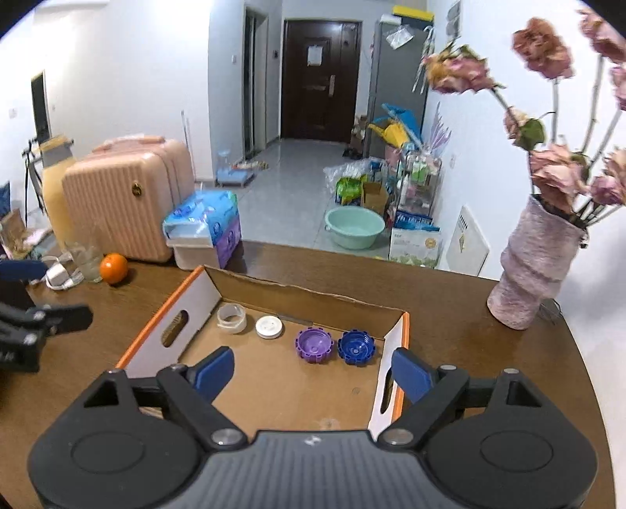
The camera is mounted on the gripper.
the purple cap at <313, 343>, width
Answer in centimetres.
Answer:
~5 cm
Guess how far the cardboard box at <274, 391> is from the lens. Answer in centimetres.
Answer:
~37 cm
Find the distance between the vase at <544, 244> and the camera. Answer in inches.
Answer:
~14 in
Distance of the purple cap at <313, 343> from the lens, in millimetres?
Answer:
~417 mm
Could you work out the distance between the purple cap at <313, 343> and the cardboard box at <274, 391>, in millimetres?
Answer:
~91 mm
